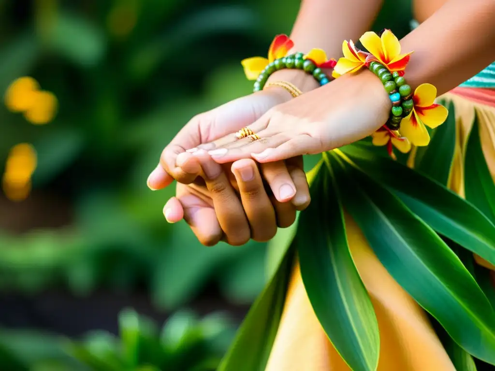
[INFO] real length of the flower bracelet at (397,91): 11.2 cm
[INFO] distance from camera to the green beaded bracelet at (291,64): 86.5 cm
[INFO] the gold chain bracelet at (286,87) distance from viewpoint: 85.7 cm
